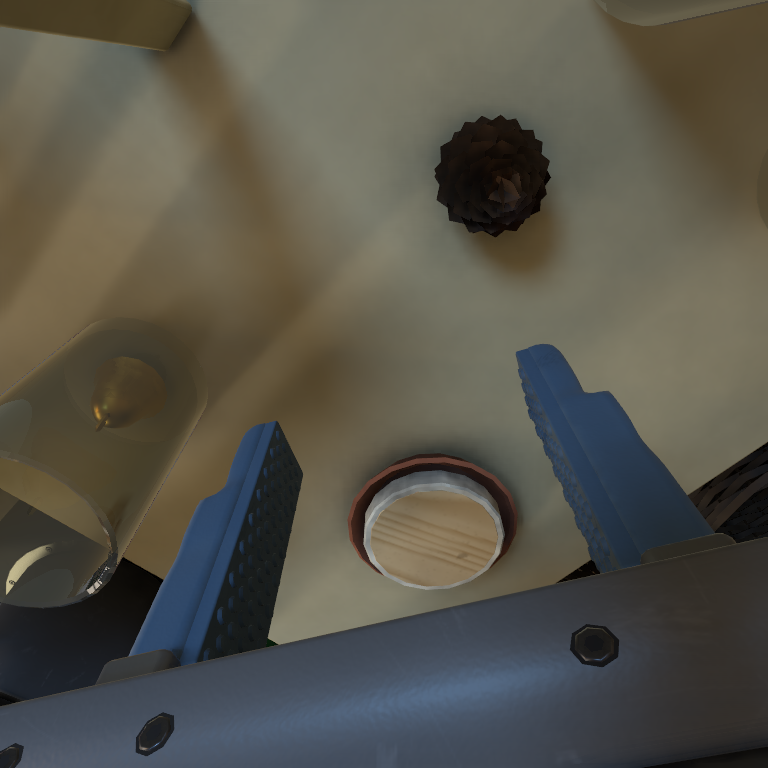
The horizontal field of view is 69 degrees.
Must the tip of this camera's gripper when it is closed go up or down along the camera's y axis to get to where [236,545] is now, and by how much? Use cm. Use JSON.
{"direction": "down", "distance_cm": 2.4}

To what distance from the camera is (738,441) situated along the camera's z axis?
330 mm

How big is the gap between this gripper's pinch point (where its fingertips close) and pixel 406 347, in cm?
15.1

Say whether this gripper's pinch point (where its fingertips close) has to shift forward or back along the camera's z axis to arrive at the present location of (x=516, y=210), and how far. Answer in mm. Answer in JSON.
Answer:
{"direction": "forward", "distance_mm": 59}

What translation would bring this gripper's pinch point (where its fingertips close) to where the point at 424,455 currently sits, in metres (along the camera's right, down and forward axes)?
(0.019, 0.033, 0.174)

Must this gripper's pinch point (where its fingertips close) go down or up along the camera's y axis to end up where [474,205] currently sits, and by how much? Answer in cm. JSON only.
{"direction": "up", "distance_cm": 7.7}

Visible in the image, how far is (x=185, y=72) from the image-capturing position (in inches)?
9.49

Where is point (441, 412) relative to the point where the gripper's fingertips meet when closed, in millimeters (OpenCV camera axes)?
(28, 8, 168)

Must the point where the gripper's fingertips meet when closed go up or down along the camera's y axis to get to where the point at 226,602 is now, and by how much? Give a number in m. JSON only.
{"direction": "down", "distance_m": 0.032}

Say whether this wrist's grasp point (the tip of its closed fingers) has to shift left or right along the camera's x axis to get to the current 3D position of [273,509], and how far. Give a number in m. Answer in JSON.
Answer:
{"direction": "left", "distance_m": 0.032}

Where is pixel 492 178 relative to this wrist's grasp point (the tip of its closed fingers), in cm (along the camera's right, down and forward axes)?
(3.5, -8.5, 5.3)

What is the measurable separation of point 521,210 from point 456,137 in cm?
5.7

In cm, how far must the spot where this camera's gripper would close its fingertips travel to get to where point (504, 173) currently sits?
10.9

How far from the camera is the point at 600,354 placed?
11.95 inches

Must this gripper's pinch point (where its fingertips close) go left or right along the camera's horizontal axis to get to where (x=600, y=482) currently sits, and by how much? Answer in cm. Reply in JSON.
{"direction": "right", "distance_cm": 3.2}

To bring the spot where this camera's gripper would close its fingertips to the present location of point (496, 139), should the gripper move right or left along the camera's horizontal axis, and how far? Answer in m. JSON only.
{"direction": "right", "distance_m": 0.039}

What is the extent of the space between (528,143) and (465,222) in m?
0.038

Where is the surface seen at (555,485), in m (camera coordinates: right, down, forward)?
(0.107, 0.063, 0.346)

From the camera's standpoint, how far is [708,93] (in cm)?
24.3

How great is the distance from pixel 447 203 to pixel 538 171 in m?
0.039
